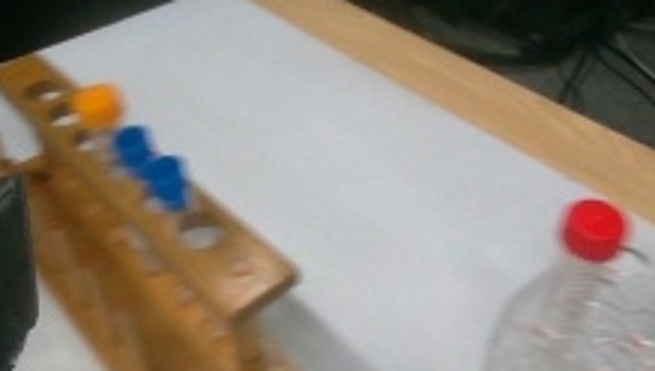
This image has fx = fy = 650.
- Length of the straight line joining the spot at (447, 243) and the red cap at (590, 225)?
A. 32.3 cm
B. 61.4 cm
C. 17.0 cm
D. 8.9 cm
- C.
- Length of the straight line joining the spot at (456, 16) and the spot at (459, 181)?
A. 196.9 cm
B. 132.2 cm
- B.
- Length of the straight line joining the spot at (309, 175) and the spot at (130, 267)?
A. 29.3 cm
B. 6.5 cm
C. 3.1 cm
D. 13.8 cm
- D.
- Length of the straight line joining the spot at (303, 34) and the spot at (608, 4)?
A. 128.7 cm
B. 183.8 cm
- A.
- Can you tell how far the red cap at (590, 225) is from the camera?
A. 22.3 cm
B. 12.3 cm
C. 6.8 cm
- A.
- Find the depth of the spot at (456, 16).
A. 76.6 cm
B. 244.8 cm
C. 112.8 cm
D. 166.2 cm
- D.
